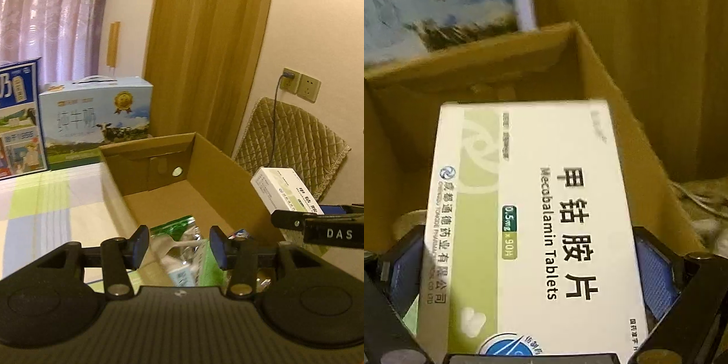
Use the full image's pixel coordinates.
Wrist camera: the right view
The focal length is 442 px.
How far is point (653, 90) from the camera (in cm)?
78.0
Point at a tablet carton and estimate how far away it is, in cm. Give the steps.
Location: (532, 222)
Opposite edges: (427, 222), (632, 232)
Size in pixels = sqrt((632 - 427)^2 + (232 - 222)^2) = 205 px
Real size ≈ 6.2 cm
Depth = focal length * real size / size in pixels = 442 * 6.2 / 205 = 13.4 cm
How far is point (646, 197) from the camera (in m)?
0.270
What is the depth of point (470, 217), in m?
0.130
